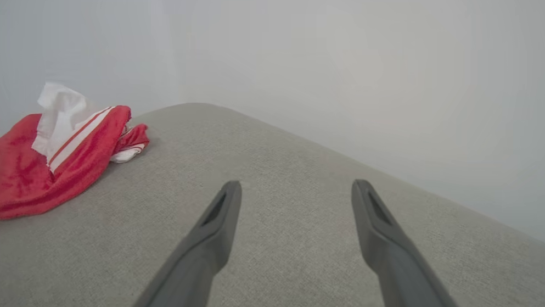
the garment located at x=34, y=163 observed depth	369 mm.
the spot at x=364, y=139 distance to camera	540 mm.
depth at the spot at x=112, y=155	399 mm.
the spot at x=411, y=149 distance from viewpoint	484 mm.
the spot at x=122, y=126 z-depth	399 mm.
